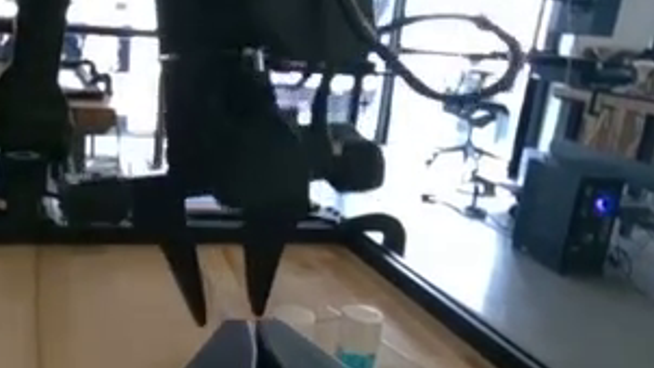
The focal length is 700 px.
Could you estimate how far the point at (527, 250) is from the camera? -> Approx. 3.70 metres
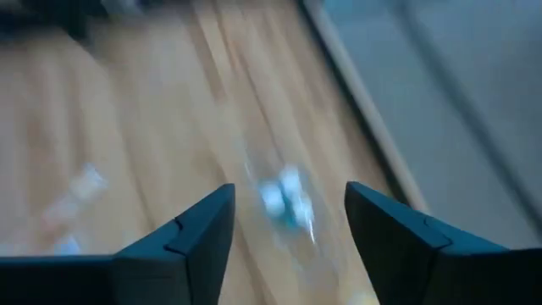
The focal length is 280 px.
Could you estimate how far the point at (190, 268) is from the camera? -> Approx. 0.06 metres
